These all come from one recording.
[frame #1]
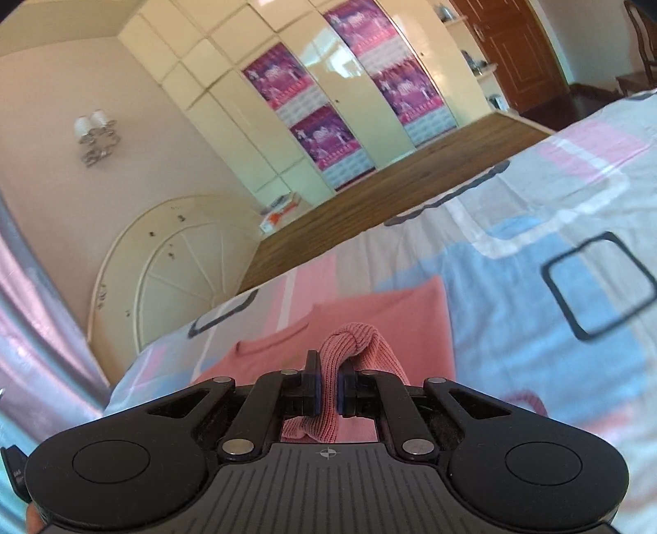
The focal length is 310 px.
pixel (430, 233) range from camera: 16.7 in
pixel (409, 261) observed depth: 16.2 in
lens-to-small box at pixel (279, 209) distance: 91.0 in
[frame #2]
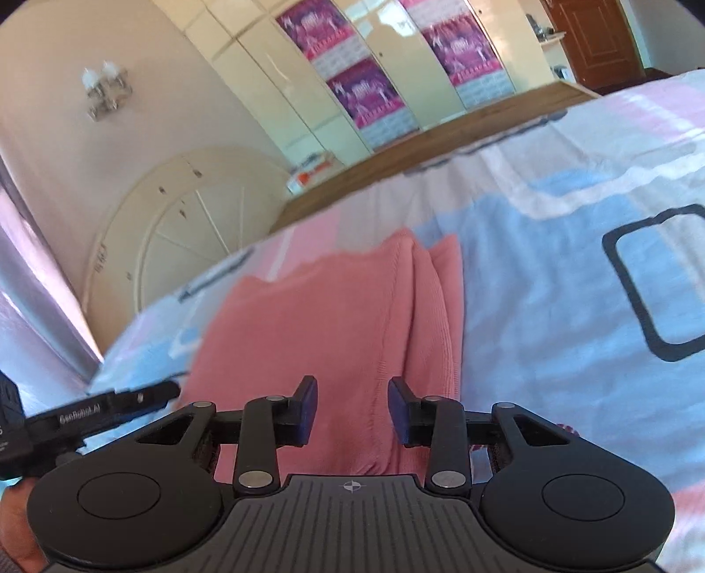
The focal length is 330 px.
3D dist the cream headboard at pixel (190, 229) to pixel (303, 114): 49.9 in
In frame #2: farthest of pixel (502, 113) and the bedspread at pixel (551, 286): Pixel (502, 113)
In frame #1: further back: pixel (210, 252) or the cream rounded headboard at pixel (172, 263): Pixel (210, 252)
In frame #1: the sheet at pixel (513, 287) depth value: 10.9 in
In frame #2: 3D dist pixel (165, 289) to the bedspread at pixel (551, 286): 53.7 in
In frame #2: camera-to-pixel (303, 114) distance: 80.3 in
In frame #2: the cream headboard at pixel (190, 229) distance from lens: 54.4 in
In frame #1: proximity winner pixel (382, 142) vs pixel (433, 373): Pixel (433, 373)
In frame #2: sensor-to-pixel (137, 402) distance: 10.4 in
